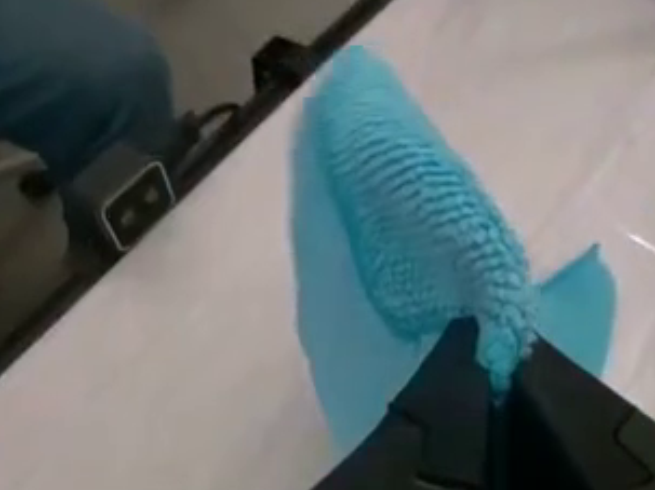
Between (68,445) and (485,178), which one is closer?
(68,445)

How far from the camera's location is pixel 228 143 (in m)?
0.460

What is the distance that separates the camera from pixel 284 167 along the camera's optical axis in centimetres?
45.7

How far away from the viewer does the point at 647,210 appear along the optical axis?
45.5 cm

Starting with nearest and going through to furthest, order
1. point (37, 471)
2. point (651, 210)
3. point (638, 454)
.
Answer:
point (638, 454), point (37, 471), point (651, 210)

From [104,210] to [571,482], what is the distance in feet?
1.161

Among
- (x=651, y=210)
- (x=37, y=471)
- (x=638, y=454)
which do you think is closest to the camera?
(x=638, y=454)

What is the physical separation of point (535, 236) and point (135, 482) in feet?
0.890

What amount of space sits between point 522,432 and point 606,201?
1.372 feet

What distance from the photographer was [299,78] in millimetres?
494

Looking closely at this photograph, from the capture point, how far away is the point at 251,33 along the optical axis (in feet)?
4.144

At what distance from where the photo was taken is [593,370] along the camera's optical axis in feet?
1.297

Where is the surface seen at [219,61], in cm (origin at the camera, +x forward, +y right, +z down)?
(122.9, -18.1, -31.7)

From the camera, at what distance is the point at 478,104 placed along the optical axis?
0.497 m

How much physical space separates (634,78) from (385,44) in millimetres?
197

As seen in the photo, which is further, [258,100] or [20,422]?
[258,100]

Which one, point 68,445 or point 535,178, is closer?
point 68,445

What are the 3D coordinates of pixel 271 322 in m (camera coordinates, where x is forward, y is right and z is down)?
(0.406, -0.030, 0.044)

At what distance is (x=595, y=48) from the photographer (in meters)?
0.533

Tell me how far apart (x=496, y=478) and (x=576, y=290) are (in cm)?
36.0

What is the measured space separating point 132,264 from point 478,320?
0.345 meters

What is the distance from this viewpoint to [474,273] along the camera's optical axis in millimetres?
103

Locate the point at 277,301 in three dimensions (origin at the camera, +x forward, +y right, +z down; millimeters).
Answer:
(412, -27, 32)
